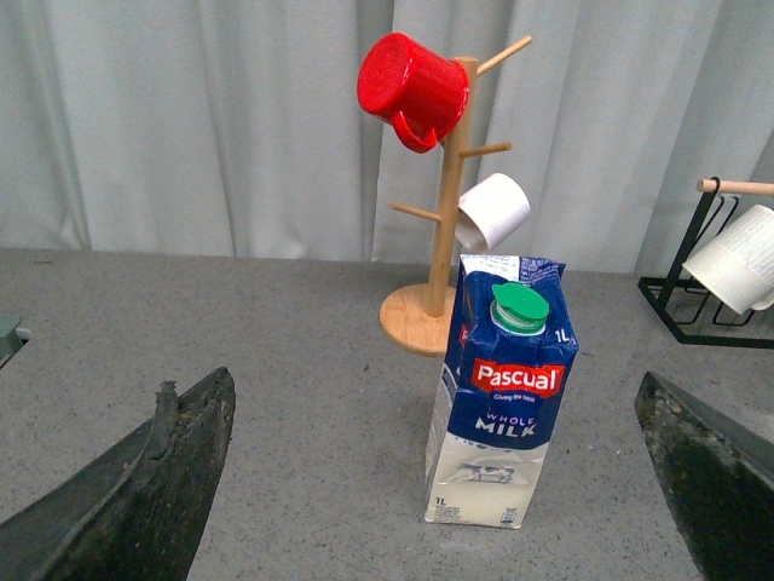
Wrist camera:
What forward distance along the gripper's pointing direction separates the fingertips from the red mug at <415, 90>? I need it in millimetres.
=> 333 mm
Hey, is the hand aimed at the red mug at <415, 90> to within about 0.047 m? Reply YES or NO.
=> YES
